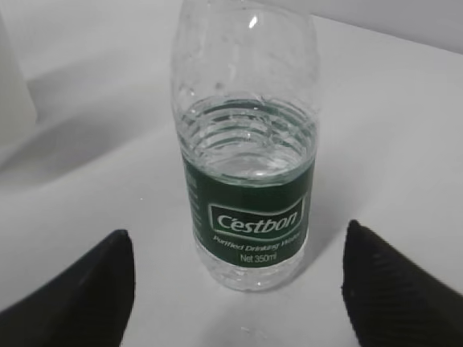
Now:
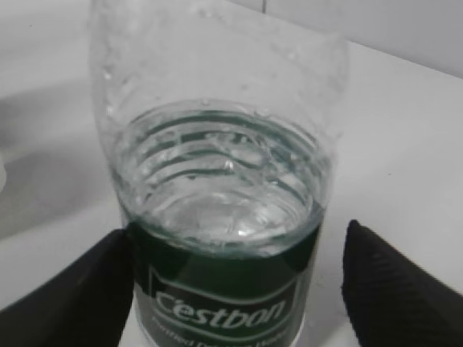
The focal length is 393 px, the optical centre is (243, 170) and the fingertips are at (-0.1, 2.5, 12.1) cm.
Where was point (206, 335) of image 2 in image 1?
[251, 240]
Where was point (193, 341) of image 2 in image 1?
[243, 246]
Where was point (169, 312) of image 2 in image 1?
[227, 228]
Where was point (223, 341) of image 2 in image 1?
[262, 242]
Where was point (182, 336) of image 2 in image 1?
[236, 244]
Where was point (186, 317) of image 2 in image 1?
[239, 229]
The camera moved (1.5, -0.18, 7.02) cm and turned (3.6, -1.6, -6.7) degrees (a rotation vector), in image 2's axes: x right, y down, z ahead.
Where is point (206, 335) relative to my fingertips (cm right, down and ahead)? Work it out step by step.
Match in image 1: (251, 240)
Lens distortion: small
Corrected for the turn = (251, 240) rotated by (-3.6, 1.6, 6.7) degrees = (252, 267)
Disparity in y = 267 - 335 = -68 px
Pixels from centre = 267 - 170 = 97 px
Depth = (focal length × move down - pixels from centre × move ahead) / disparity = (393 × (-0.18) - 97 × 7.02) / (-68) = (-70.74 - 680.94) / (-68) = -751.68 / (-68) = 11.1 cm
Right of the camera = (x - centre x) × depth / focal length = (206 - 243) × 11.1 / 393 = -1.0 cm
Down from the camera = (y - centre y) × depth / focal length = (335 - 170) × 11.1 / 393 = 4.7 cm
From the fingertips = (right, down, depth) - fingertips = (-1.0, 4.7, 11.1) - (-0.1, 2.5, 12.1) = (-0.9, 2.2, -1.0) cm
Between the fingers? maybe
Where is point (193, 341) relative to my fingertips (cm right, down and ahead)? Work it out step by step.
Match in image 1: (243, 246)
Lens distortion: small
Corrected for the turn = (243, 246) rotated by (-3.6, 1.6, 6.7) degrees = (244, 272)
Disparity in y = 272 - 341 = -69 px
Pixels from centre = 272 - 170 = 102 px
Depth = (focal length × move down - pixels from centre × move ahead) / disparity = (393 × (-0.18) - 102 × 7.02) / (-69) = (-70.74 - 716.04) / (-69) = -786.78 / (-69) = 11.4 cm
Right of the camera = (x - centre x) × depth / focal length = (193 - 243) × 11.4 / 393 = -1.5 cm
Down from the camera = (y - centre y) × depth / focal length = (341 - 170) × 11.4 / 393 = 5.0 cm
From the fingertips = (right, down, depth) - fingertips = (-1.5, 5.0, 11.4) - (-0.1, 2.5, 12.1) = (-1.4, 2.5, -0.7) cm
Between the fingers? no
